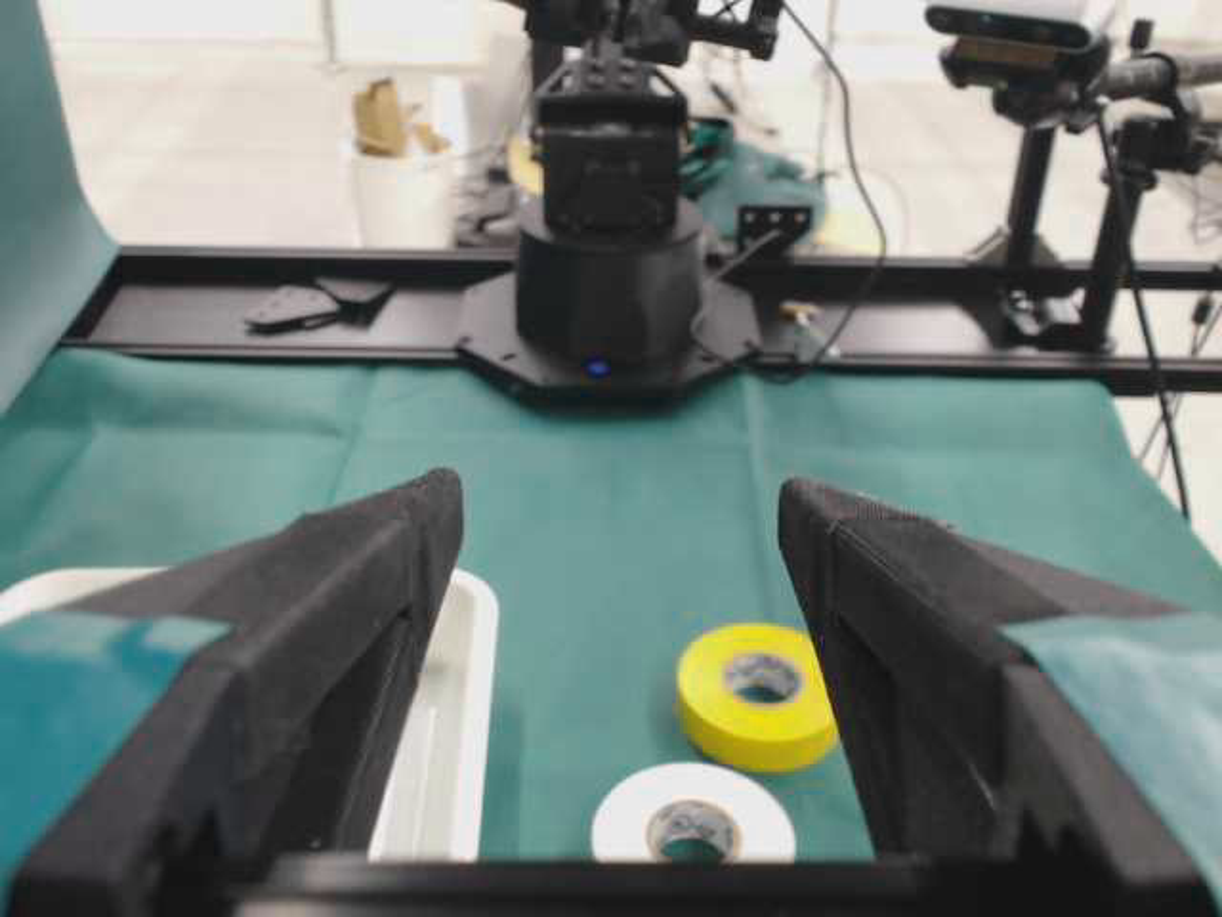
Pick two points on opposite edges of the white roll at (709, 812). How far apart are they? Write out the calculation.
True size ≈ 7.2 cm
Endpoints: (598, 811), (785, 813)
Apparent size = √((785 − 598)² + (813 − 811)²) = 187 px
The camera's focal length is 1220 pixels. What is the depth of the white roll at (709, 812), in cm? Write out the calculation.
Depth = focal length × true size / apparent size = 1220 × 7.2 / 187 = 47.0 cm
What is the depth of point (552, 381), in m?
0.804
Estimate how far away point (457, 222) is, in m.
3.180
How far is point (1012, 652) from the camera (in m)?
0.095
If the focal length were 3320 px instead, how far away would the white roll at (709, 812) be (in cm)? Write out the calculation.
Depth = focal length × true size / apparent size = 3320 × 7.2 / 187 = 127.8 cm
